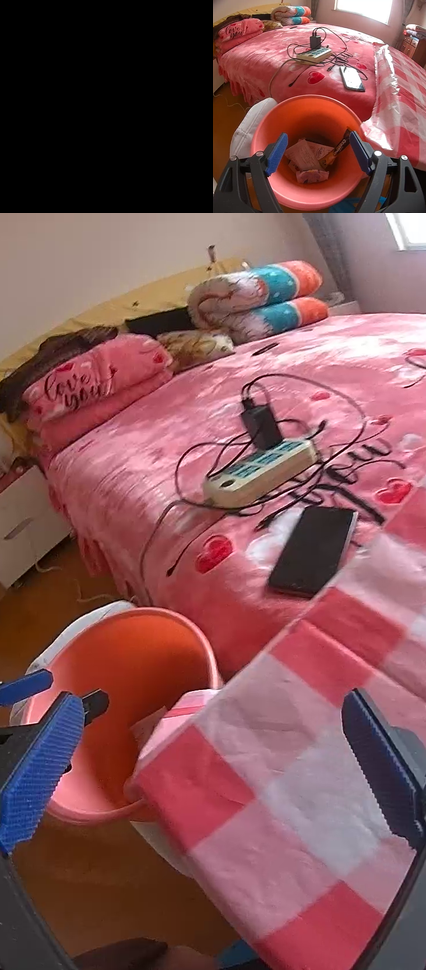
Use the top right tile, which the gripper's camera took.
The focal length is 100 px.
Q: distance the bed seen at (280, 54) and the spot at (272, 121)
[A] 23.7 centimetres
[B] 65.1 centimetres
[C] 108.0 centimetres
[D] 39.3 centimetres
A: [D] 39.3 centimetres
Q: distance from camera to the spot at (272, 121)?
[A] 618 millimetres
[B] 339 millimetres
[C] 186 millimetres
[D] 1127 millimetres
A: [C] 186 millimetres
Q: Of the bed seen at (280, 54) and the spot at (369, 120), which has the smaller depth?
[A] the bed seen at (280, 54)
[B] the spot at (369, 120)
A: [B] the spot at (369, 120)
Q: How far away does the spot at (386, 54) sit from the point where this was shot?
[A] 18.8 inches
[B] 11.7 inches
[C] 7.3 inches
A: [B] 11.7 inches
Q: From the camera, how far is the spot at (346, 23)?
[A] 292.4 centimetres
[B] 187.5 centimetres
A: [B] 187.5 centimetres
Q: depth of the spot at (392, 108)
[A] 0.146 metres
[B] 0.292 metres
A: [A] 0.146 metres
